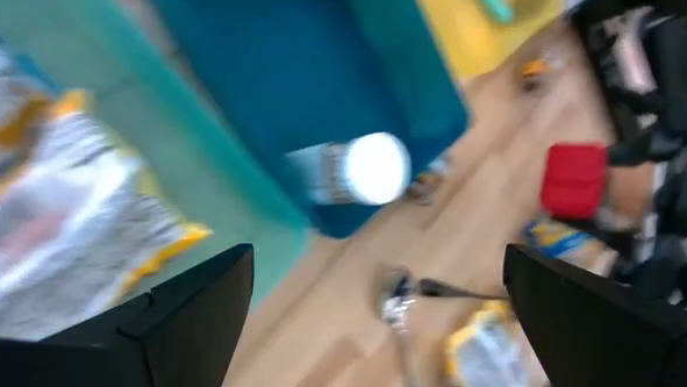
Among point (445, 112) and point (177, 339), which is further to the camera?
point (445, 112)

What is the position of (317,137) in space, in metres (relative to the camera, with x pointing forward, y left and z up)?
(0.335, 0.023, 0.049)

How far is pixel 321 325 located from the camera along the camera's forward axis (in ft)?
1.097

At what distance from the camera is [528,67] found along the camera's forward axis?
1.564 ft

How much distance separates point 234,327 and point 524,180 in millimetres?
488

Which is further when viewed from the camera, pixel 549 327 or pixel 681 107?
pixel 681 107

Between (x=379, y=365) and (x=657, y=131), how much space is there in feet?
1.095

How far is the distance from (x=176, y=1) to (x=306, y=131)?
13.5 cm

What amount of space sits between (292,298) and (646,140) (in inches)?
13.63

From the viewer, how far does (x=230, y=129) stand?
0.295 meters

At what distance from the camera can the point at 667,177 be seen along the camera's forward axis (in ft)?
1.057

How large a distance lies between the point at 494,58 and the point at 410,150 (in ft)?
0.512

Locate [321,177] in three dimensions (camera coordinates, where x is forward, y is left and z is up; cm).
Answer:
(25.7, 1.5, 1.1)

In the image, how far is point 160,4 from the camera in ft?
0.846

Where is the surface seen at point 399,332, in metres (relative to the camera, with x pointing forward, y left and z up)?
(0.379, -0.057, -0.141)

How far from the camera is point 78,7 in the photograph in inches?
9.64

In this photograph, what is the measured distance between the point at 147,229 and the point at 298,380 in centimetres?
18.8

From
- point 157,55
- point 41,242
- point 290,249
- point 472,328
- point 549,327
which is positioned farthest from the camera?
point 472,328

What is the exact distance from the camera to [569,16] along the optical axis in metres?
0.566

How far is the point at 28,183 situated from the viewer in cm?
17.9

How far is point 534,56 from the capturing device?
1.679ft

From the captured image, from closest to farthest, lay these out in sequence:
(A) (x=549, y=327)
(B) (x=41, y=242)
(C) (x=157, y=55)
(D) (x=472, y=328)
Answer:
1. (A) (x=549, y=327)
2. (B) (x=41, y=242)
3. (C) (x=157, y=55)
4. (D) (x=472, y=328)

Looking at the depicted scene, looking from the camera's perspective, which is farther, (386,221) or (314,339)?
(386,221)
